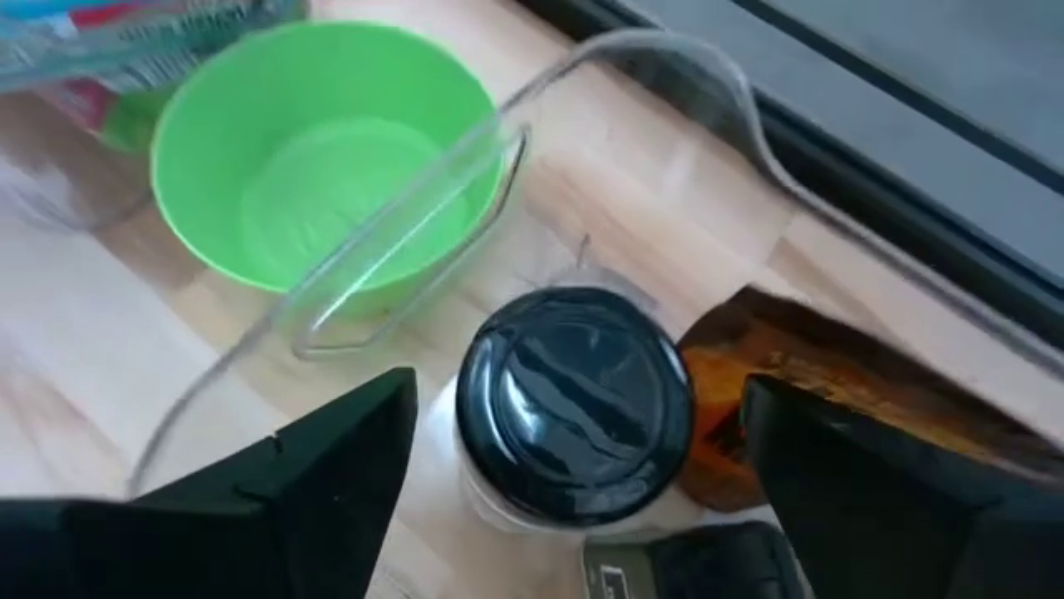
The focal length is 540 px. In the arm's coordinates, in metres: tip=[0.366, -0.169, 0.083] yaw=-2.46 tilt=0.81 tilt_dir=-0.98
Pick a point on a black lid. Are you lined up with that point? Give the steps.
Black lid: at (572, 400)
Where the gripper would land if lowered straight down: (584, 392)
Gap right in the image: about -0.004 m
Gap up in the image: about -0.005 m
Image right, in the arm's axes = (cos(yaw), sin(yaw)) = (cos(-2.46), sin(-2.46)) = (-0.777, -0.630)
Image up, in the arm's axes = (-sin(yaw), cos(yaw)) = (0.630, -0.777)
Move = gap right * image right + gap up * image up = -0.004 * (-0.777, -0.630) + (-0.005) * (0.630, -0.777) = (0.000, 0.006) m
Goal = tip + move = (0.366, -0.169) + (0.000, 0.006) = (0.366, -0.163) m
Distance to move = sqrt(0.000^2 + 0.006^2) = 0.006 m
Lined up (within 0.02 m)? 0.006 < 0.02, so yes
